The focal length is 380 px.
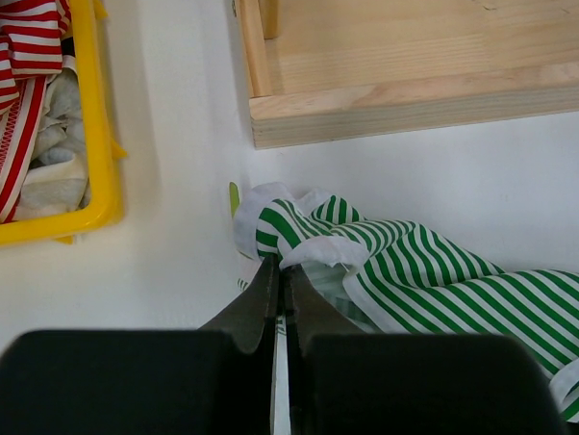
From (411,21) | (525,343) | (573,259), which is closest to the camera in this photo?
(525,343)

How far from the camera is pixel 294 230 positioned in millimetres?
141

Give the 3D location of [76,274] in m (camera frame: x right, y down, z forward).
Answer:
(-0.156, 0.042, 0.272)

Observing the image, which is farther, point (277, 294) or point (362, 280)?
point (362, 280)

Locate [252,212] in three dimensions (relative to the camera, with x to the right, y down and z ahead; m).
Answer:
(-0.014, -0.002, 0.147)

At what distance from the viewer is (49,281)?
0.885 ft

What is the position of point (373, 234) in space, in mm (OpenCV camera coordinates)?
(50, 10, 224)

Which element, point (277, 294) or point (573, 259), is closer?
point (277, 294)

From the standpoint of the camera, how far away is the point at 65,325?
264mm

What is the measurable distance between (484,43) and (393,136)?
0.12 m

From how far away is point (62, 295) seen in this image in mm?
268

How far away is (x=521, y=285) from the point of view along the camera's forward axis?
25.1 centimetres

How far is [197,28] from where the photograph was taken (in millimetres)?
321

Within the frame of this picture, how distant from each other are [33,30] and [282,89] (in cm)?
16.8

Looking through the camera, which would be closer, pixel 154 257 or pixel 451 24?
pixel 154 257

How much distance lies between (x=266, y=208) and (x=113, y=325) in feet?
0.61

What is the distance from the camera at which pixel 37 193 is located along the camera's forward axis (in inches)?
10.02

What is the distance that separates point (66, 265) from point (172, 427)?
0.29m

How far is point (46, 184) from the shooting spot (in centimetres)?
25.6

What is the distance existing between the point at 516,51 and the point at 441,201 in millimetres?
154

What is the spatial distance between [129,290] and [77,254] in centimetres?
4.8

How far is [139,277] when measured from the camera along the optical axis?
10.75 inches

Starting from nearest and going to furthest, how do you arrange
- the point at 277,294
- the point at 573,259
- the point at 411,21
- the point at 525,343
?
the point at 277,294, the point at 525,343, the point at 573,259, the point at 411,21
